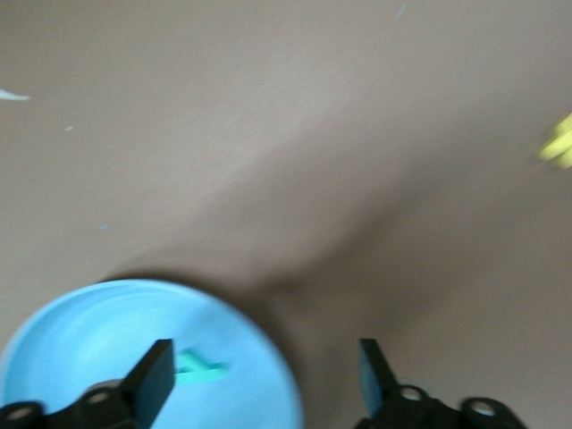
From where the picture was taken, the spot at 4,153 is about 22.3 centimetres away.
The distance from the spot at 151,26 to the spot at 320,281 is 19.2 centimetres.
The spot at 320,281 sits 23.2 centimetres from the camera.
The 3D distance between the spot at 4,153 and the spot at 533,261 comes to 35.4 centimetres.
The 3D distance between the spot at 345,205 and the spot at 525,367 comes to 17.2 centimetres.
Seen from the camera, the spot at 525,367 lies at a depth of 24.0 centimetres.
The camera is separated from the spot at 257,106 by 21.6 centimetres.
